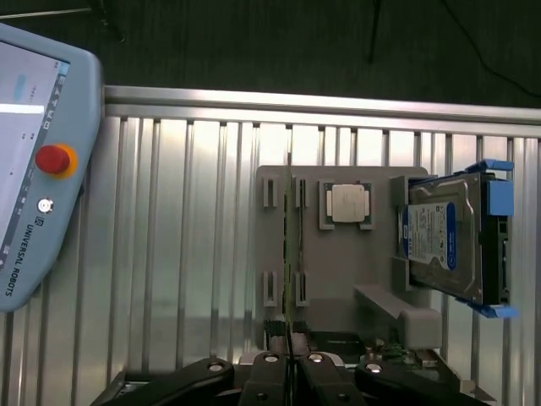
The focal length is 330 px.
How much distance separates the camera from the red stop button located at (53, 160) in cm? Around 33.4 cm.
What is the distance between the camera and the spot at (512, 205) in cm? About 24.8 cm from the camera.
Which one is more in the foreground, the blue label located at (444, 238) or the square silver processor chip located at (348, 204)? The blue label is nearer.
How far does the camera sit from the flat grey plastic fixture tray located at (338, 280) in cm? About 39.1 cm from the camera.
